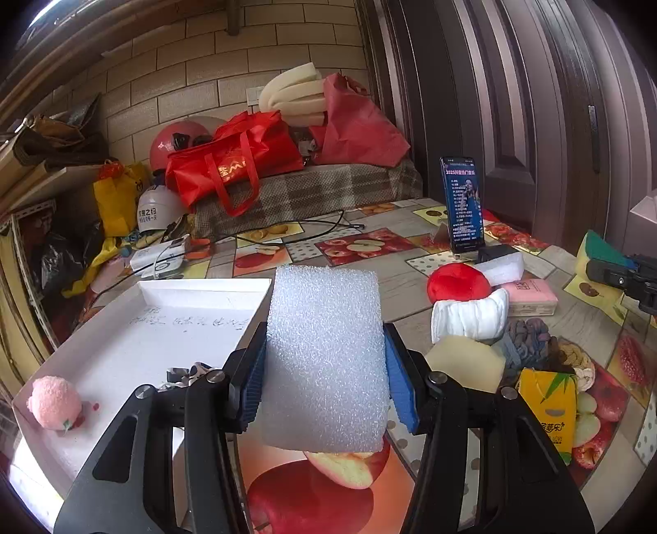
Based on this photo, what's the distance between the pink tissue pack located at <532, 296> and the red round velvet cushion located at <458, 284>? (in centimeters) 9.8 centimeters
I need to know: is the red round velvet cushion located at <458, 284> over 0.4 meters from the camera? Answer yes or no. No
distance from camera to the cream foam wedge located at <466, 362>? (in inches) 6.4 inches
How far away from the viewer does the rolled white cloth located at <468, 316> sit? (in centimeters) 19.2 centimeters
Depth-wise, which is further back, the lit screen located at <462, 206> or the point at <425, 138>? The point at <425, 138>
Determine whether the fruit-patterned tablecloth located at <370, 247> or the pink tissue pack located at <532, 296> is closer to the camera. The pink tissue pack
